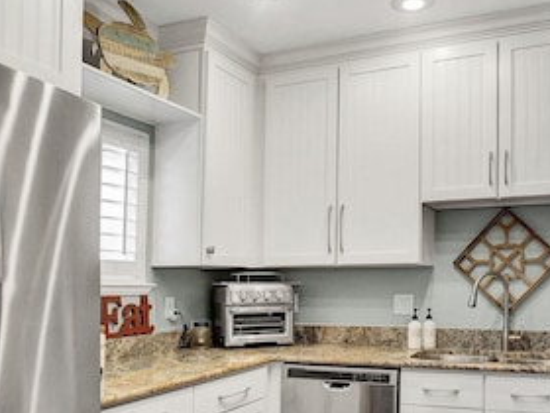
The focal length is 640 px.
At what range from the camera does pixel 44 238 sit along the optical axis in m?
1.56

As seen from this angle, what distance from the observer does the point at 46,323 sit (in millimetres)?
1534

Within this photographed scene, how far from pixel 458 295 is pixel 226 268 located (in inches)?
50.3

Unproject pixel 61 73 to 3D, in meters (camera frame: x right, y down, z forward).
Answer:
(-0.64, -0.39, 2.05)

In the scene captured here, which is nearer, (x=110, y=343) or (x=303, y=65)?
(x=110, y=343)

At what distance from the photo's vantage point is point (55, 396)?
1.54 m

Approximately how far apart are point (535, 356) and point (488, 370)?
1.77 feet

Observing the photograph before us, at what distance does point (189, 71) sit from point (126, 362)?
4.71 feet

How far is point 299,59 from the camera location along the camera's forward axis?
3528 mm

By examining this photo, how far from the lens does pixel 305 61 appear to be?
3518mm

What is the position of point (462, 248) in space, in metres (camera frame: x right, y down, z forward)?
(1.00, 0.23, 3.31)

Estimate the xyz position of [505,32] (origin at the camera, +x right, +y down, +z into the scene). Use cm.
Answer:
(109, -81, 305)

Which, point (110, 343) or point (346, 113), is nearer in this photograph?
point (110, 343)

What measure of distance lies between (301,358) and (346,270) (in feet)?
2.52

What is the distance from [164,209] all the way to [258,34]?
39.7 inches

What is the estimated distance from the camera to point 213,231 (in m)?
3.18

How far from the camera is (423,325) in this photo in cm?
326

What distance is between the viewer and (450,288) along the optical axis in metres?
3.31

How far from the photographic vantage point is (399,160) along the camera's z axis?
323cm

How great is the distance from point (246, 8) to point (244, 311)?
1457 mm
